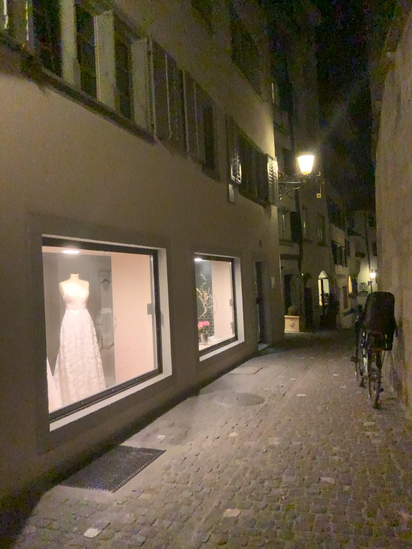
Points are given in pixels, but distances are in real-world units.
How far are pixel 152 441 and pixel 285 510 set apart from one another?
176cm

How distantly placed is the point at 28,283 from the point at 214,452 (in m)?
2.18

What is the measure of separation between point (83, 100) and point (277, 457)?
12.6ft

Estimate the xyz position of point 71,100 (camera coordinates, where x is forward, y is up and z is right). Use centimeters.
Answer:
(440, 162, -129)

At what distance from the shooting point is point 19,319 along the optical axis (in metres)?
3.60

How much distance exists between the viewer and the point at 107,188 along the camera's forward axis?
194 inches

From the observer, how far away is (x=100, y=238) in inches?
187

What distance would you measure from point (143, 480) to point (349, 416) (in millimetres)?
2385

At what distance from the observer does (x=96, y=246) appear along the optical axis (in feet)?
15.6

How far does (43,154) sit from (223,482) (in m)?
3.09

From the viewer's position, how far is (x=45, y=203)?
396 cm

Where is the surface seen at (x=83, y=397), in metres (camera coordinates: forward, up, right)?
(4.62, -1.30, -1.23)

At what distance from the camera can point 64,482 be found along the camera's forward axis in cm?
366

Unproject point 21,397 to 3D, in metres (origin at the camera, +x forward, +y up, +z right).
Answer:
(3.57, -1.00, -1.44)

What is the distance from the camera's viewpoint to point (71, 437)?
412cm

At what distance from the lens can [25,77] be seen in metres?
3.83

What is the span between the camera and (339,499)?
3070mm

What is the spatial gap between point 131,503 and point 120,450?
1064mm
